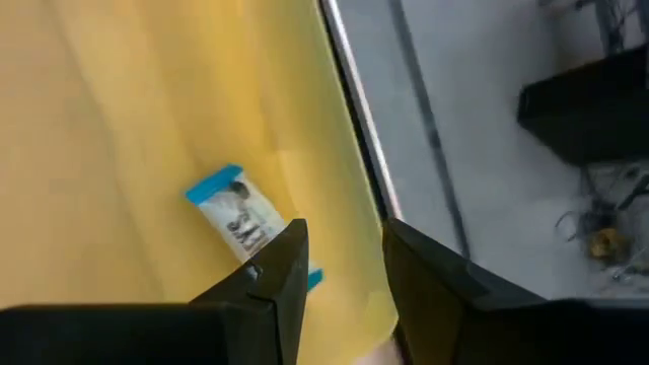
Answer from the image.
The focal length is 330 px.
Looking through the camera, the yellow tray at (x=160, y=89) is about eighteen centimetres away.
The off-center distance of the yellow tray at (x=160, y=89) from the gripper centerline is ten centimetres to the left.
